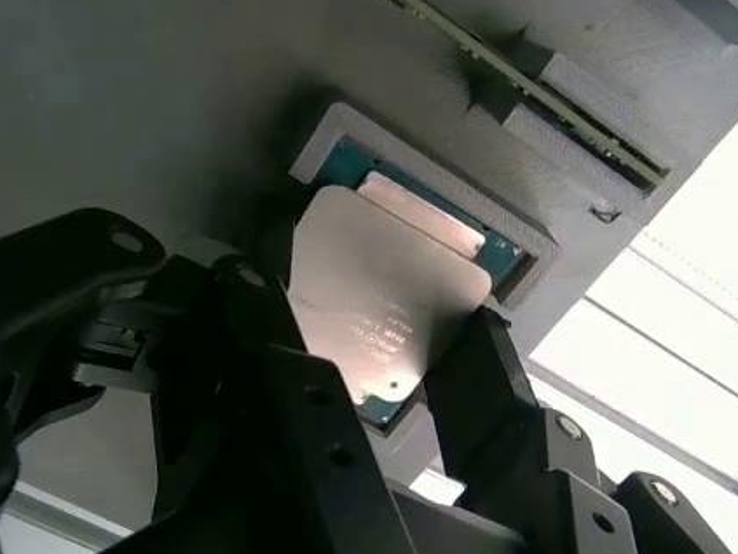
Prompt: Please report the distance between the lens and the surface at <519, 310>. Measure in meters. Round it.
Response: The depth of the surface at <519, 310> is 0.17 m.

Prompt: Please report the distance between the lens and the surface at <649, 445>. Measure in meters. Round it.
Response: The depth of the surface at <649, 445> is 0.19 m.

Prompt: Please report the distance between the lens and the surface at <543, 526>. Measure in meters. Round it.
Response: The depth of the surface at <543, 526> is 0.09 m.

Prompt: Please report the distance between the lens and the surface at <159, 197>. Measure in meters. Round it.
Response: The depth of the surface at <159, 197> is 0.15 m.

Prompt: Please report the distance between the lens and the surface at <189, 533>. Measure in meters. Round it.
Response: The depth of the surface at <189, 533> is 0.07 m.

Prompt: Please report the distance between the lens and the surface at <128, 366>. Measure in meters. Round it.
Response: The depth of the surface at <128, 366> is 0.10 m.

